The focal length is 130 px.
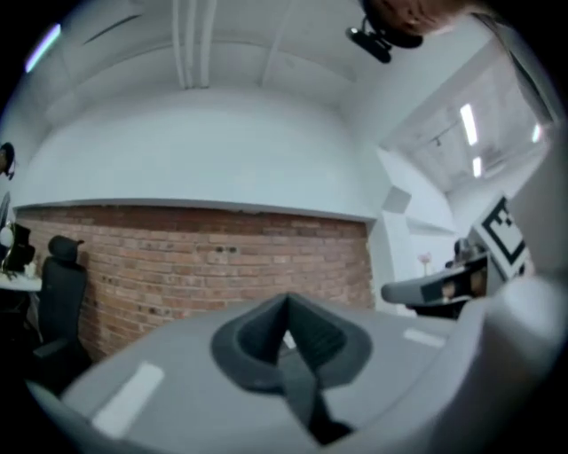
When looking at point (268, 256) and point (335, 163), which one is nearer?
point (268, 256)

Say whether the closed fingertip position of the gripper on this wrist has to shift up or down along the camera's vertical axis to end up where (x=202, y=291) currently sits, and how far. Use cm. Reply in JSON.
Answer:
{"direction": "down", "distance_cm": 27.7}

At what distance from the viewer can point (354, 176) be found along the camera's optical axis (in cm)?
102.9

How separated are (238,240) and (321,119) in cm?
150.6

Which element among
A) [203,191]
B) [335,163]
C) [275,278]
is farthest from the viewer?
[335,163]

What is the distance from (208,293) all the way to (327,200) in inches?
34.49

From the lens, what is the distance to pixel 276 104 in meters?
1.051

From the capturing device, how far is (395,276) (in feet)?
2.515

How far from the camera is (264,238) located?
773 mm

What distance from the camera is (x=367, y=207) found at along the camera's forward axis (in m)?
0.960

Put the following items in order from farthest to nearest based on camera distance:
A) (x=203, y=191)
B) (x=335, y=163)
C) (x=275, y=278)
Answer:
(x=335, y=163)
(x=275, y=278)
(x=203, y=191)

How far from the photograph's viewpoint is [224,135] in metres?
0.754

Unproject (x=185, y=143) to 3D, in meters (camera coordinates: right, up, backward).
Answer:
(-0.630, 0.541, -0.652)

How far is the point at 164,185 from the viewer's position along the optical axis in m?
0.549

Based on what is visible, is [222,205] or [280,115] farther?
[280,115]

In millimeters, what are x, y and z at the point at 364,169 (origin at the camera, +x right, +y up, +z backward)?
(726, 528, -1056)

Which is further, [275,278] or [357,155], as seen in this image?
[357,155]

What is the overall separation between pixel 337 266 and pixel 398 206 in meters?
0.788

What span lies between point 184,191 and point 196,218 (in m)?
0.169

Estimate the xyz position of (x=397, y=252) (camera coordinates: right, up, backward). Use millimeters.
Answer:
(864, -191, -839)

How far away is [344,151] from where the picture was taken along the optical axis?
1109mm

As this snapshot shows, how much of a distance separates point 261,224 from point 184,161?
0.597m

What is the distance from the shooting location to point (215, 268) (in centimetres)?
64.5

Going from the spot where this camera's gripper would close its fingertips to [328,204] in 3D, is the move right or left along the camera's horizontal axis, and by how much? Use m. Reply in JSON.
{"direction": "right", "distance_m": 0.276}

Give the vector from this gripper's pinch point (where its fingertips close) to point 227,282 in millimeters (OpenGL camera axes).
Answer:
(-308, -237, -533)

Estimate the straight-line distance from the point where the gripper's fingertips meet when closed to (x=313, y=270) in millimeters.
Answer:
752

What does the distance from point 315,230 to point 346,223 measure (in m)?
0.311
